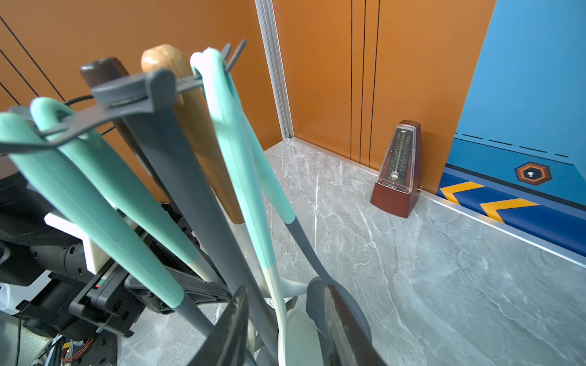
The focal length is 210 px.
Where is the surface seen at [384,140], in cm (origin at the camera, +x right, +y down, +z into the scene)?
(28.6, -10.4, 60.3)

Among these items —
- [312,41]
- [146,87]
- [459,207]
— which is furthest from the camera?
[312,41]

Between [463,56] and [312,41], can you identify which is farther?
[312,41]

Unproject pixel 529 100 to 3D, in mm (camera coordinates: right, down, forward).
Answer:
(413, -124, 347)

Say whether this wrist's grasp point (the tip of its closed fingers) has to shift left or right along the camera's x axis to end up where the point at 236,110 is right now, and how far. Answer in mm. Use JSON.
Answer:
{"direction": "left", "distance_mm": 21}

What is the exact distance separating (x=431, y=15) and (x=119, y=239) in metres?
0.562

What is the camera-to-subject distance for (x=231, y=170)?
9.2 centimetres

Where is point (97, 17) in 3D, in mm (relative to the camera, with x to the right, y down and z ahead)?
(-449, -356, 486)

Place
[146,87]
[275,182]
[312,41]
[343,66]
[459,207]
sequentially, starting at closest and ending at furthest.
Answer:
[146,87] → [275,182] → [459,207] → [343,66] → [312,41]

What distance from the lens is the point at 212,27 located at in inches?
25.24

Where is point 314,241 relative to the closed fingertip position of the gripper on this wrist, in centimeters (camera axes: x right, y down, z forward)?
(6.6, 9.0, 39.5)

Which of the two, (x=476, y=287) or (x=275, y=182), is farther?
(x=476, y=287)

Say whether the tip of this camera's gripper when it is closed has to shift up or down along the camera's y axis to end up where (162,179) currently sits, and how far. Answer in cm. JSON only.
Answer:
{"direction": "up", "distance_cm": 5.0}

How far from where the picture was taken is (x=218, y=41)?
66.4 cm

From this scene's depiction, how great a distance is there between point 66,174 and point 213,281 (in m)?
0.127

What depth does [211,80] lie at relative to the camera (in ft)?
0.245

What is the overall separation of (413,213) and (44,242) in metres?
0.611

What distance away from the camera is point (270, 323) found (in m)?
0.182

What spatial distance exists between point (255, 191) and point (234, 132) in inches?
1.13

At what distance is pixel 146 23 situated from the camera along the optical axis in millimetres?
544

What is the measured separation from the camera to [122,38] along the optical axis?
52.5cm

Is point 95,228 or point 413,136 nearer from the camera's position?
point 95,228

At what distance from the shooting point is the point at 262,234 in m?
0.113

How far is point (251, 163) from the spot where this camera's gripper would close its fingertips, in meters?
0.059

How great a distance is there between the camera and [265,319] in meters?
0.176

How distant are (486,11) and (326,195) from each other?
454 mm

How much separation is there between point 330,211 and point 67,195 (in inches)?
20.55
